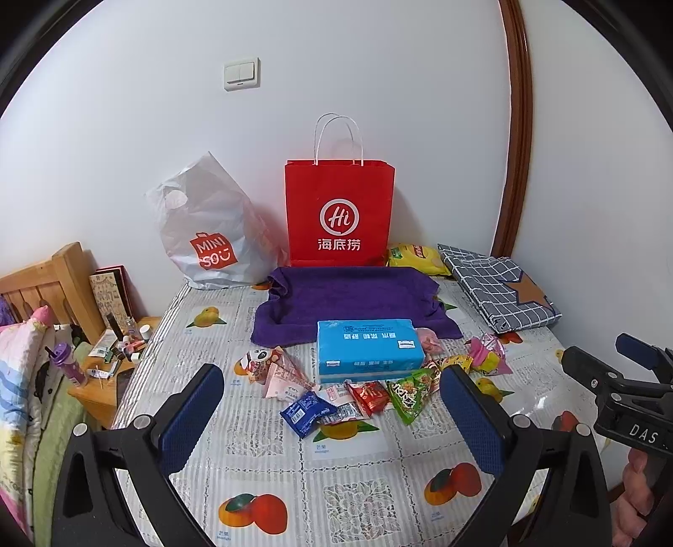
Estimate depth: the spot at (435, 429). Roughly is fine.

around 12 in

depth check: the spot at (420, 381) vs the spot at (246, 104), which is farther

the spot at (246, 104)

I'm checking: the spot at (495, 322) further than 7.6 in from the camera? True or false?

true

What's the z-distance of the spot at (355, 490) from the camera? Roughly is fine.

around 9 in

depth from camera for the spot at (377, 352)
Roughly is fine.

around 14 in

Tell me the distance between the camera and the spot at (343, 322). Roughly is fine.

around 16 in

